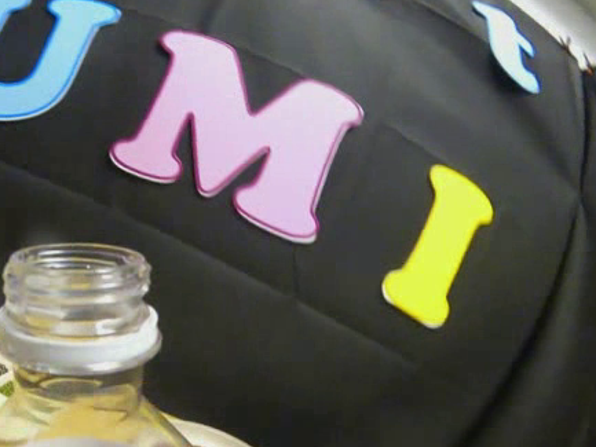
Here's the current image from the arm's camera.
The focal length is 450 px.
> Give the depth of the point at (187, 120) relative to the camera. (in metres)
approximately 0.686 metres
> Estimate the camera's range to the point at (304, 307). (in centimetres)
approximately 72.6 centimetres
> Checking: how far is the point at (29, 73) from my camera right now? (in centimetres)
approximately 61.7 centimetres
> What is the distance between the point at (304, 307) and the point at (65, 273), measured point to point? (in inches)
approximately 26.3 inches
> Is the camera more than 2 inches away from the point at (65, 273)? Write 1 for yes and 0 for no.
1
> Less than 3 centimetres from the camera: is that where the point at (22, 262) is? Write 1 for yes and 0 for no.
0
